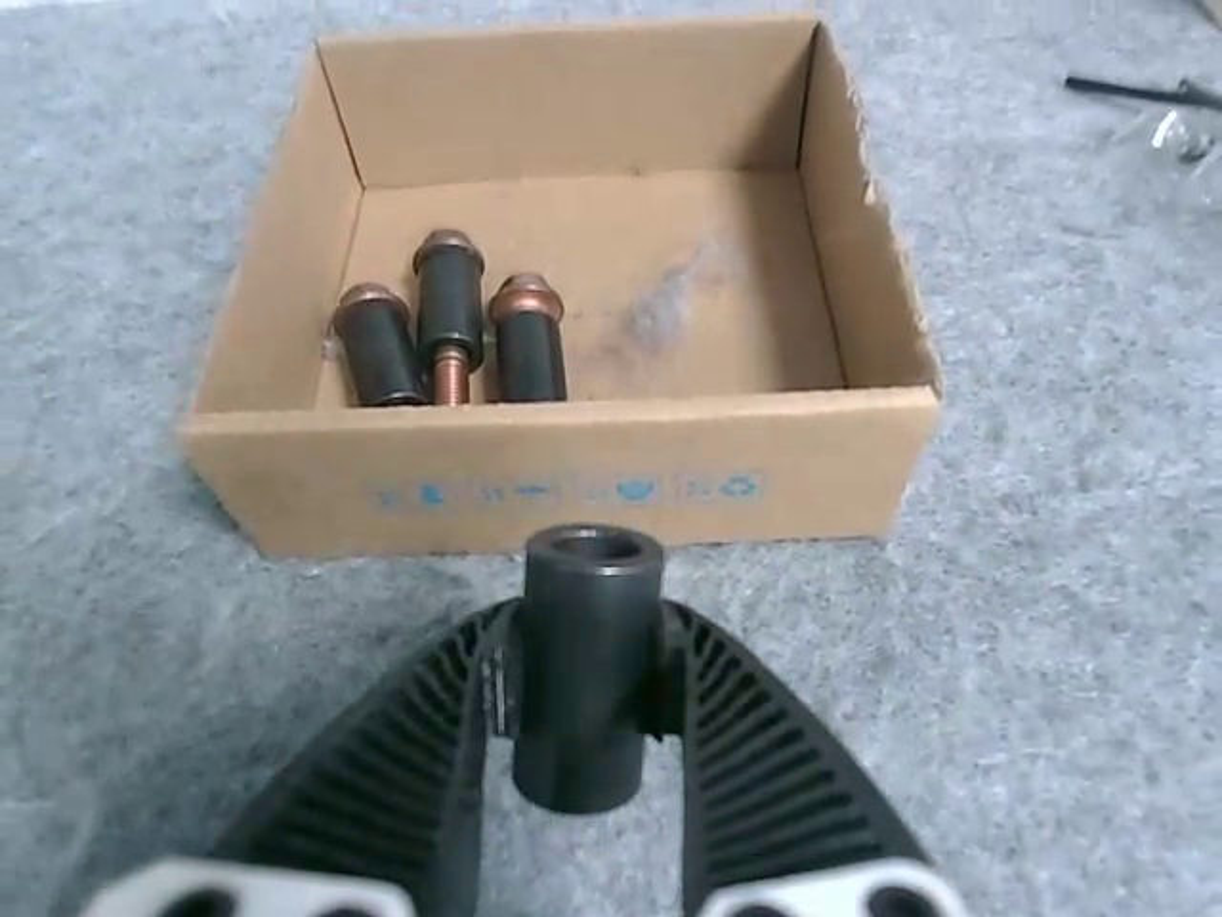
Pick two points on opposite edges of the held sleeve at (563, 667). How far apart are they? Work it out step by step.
Real size ≈ 2.2 cm
Endpoints: (505, 666), (662, 670)
Size in the image = √((662 - 505)² + (670 - 666)²) = 157 px
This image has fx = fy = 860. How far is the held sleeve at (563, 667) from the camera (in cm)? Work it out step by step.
Depth = focal length · real size / size in the image = 860 · 2.2 / 157 = 12.1 cm
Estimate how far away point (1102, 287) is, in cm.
25.8
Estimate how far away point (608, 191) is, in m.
0.287
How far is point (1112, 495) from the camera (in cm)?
21.4
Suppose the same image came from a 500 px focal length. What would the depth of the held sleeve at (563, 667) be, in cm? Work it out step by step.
Depth = focal length · real size / size in the image = 500 · 2.2 / 157 = 7.0 cm
